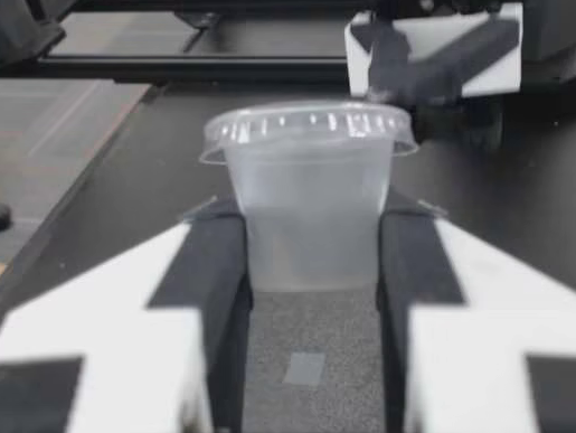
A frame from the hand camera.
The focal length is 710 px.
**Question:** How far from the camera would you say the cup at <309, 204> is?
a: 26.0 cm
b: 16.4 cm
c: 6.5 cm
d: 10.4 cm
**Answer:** d

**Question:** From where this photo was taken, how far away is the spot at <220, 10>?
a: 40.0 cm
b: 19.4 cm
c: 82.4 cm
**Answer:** c

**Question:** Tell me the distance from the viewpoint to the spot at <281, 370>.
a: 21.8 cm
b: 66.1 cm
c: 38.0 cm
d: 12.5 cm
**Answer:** c

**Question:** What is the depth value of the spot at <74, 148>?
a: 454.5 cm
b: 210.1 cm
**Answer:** b

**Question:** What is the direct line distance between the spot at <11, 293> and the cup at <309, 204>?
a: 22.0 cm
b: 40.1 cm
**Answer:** b

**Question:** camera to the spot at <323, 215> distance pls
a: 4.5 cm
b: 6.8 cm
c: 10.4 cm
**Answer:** c

